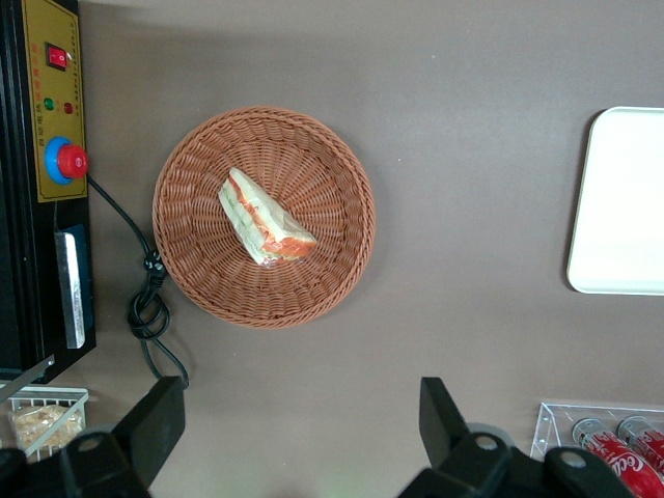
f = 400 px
How far back from the lens is the point at (522, 282)? -> 23.7 in
I'm trying to figure out if the point at (446, 164) or the point at (2, 297) is closer to the camera. Which? -> the point at (2, 297)
Tell me the distance from the viewpoint to the point at (195, 174). -> 21.6 in
From this vantage point, how far off is the point at (78, 430)? -> 24.4 in
